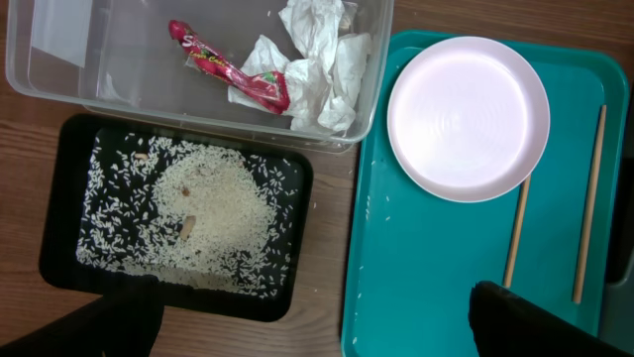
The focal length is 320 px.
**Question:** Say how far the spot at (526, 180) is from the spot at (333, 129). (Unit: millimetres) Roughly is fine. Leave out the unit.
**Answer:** 250

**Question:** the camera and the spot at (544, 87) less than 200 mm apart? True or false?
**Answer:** false

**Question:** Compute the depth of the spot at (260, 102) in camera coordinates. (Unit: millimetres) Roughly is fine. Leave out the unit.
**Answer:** 341

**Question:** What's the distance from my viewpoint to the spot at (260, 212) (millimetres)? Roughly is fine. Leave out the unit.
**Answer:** 378

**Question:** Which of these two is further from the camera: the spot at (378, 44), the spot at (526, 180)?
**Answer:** spot at (526, 180)

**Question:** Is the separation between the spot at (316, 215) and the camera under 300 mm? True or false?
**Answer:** false

